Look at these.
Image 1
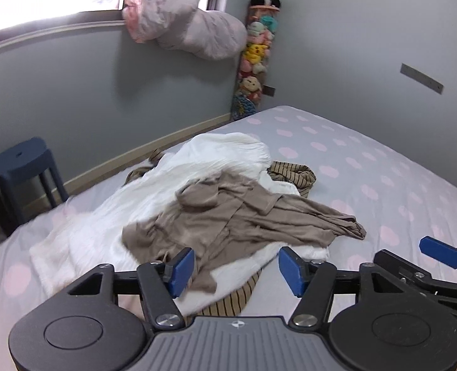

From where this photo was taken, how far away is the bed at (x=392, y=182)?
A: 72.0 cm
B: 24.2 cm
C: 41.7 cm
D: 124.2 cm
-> A
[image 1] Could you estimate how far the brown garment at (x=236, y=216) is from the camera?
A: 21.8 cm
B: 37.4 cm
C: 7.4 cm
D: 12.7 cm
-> B
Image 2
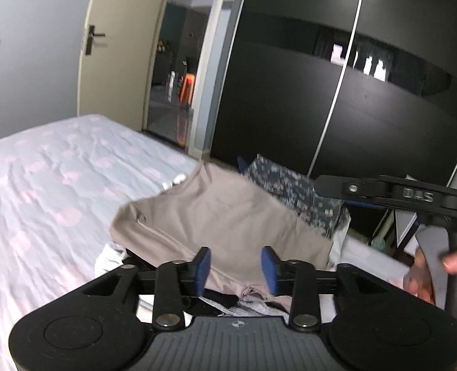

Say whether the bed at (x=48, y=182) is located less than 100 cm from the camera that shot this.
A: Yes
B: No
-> A
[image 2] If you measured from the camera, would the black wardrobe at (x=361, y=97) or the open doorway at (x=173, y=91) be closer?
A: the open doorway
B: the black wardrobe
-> B
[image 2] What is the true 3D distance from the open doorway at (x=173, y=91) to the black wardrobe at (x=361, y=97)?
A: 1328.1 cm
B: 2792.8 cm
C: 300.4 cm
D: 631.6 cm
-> C
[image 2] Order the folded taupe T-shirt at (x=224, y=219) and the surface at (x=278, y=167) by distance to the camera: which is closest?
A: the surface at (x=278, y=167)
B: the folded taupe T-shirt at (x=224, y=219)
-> B
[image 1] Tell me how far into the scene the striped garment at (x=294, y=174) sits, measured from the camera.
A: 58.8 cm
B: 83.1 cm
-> A
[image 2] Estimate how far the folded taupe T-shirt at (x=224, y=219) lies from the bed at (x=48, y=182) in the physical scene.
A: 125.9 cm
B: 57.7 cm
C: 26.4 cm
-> B
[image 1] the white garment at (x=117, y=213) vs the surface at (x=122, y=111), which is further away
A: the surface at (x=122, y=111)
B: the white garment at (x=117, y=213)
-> A
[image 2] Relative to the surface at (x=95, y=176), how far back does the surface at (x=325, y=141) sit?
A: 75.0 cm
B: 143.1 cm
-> A
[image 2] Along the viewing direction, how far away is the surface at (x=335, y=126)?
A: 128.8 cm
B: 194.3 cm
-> A
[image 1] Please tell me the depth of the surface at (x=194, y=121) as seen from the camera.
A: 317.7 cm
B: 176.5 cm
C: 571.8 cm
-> B
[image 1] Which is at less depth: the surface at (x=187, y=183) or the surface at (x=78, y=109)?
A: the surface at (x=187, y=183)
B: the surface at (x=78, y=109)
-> A
